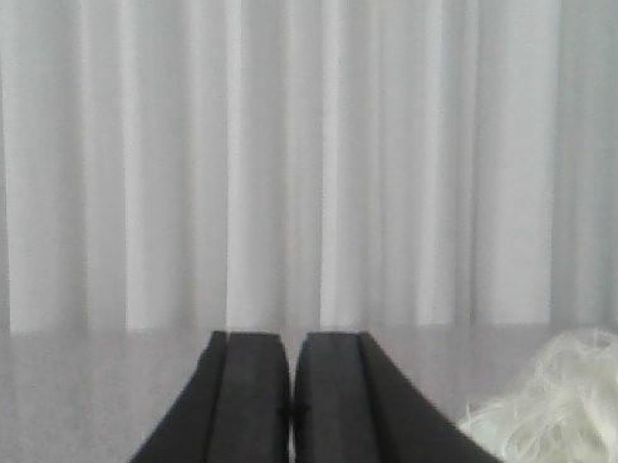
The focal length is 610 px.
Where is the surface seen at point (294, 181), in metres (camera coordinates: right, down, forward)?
(-0.019, -0.067, 0.817)

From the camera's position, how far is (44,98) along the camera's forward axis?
777mm

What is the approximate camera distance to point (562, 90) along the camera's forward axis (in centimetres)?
80.3

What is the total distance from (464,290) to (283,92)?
36.3 centimetres

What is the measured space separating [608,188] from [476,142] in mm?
184

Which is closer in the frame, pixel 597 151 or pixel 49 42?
pixel 49 42

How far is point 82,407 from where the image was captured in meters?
0.55

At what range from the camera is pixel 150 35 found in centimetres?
77.3

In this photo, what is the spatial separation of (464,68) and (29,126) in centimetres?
55.9

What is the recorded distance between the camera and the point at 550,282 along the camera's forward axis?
82.3 cm

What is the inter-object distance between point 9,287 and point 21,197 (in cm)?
12.4

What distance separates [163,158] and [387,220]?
30.6cm

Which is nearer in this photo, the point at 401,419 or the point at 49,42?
the point at 401,419

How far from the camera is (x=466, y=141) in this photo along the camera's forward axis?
81.5cm

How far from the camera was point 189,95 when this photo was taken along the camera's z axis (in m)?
0.80

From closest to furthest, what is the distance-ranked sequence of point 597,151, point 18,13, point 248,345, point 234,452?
1. point 234,452
2. point 248,345
3. point 18,13
4. point 597,151

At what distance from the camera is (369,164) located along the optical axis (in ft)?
2.65

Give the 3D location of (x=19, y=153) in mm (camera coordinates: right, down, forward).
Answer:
(-369, -99, 780)

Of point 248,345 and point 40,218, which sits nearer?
point 248,345

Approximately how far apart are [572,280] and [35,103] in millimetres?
741

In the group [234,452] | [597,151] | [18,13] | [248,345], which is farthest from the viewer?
[597,151]

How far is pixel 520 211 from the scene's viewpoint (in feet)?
2.69

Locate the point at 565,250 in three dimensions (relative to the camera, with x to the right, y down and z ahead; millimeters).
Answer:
(345, 25, 841)
